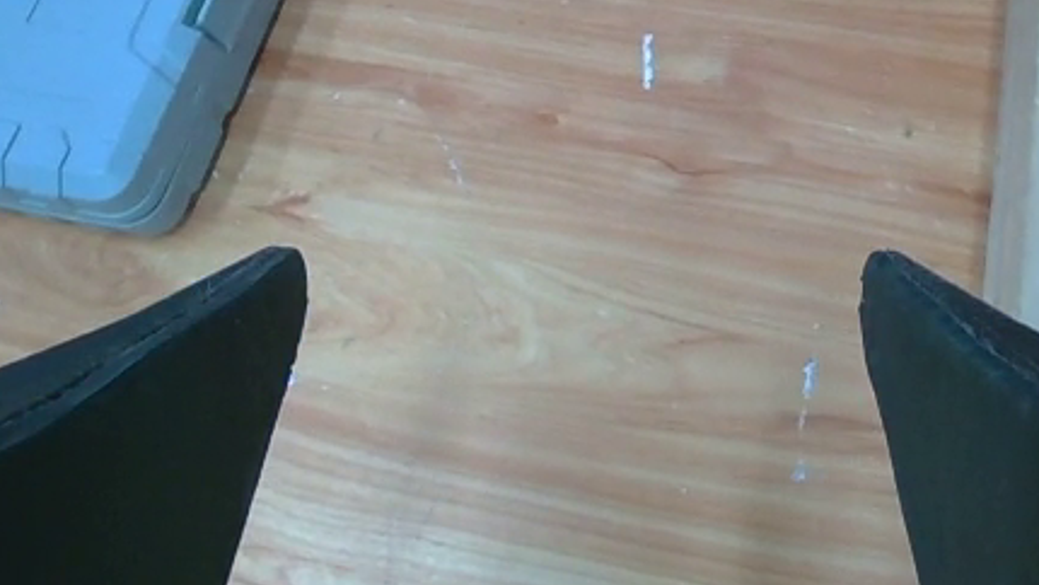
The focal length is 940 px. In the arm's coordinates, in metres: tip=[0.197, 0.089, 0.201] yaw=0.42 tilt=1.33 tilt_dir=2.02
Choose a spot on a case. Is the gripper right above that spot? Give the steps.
Case: at (76, 88)
Going straight down, the gripper lands at: (662, 462)
Offset right in the picture ≈ -0.219 m
Offset up in the picture ≈ 0.134 m
Picture right, in the arm's axes = (cos(yaw), sin(yaw)) = (cos(0.42), sin(0.42)) = (0.913, 0.408)
Picture up, in the arm's axes = (-sin(yaw), cos(yaw)) = (-0.408, 0.913)
Move = offset right · picture right + offset up · picture up = -0.219 · (0.913, 0.408) + 0.134 · (-0.408, 0.913) = (-0.255, 0.033) m
Target = tip + move = (0.197, 0.089) + (-0.255, 0.033) = (-0.058, 0.122) m
Length of the move = √((-0.255)² + 0.033²) = 0.257 m
Lined up (within 0.02 m)? 0.257 ≥ 0.02, so no
